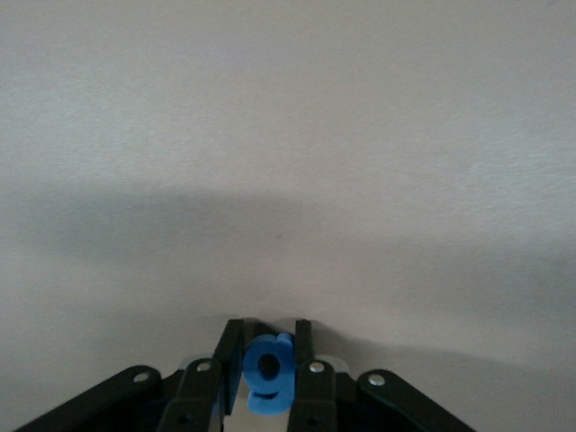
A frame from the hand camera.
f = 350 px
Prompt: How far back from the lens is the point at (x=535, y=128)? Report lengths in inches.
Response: Around 5.5 in.

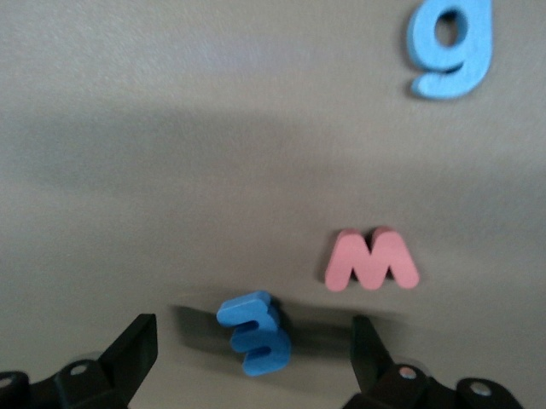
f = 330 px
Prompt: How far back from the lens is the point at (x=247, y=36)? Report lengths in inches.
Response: Around 4.7 in.

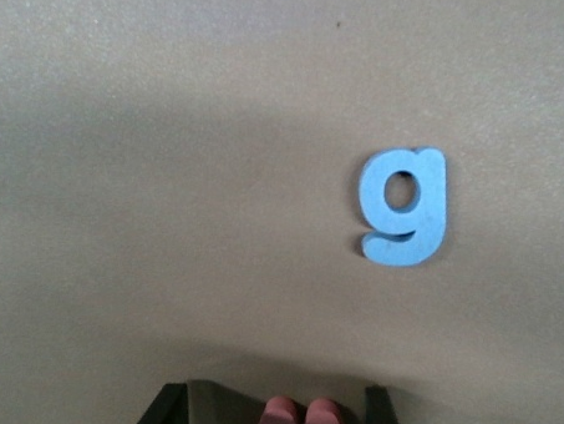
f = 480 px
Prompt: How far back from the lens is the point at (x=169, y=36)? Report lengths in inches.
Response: Around 5.5 in.

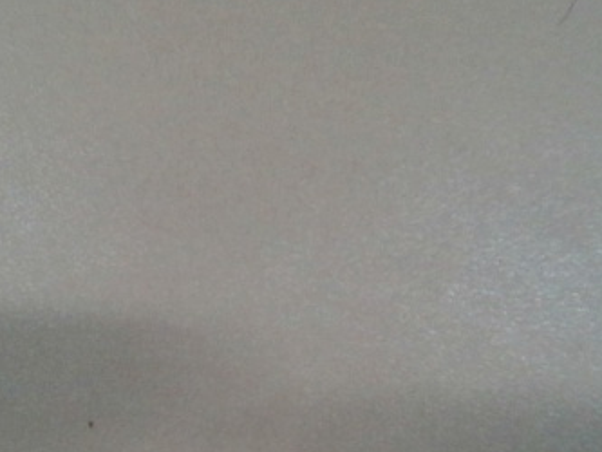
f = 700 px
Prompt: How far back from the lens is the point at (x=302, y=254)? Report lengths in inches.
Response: Around 6.4 in.

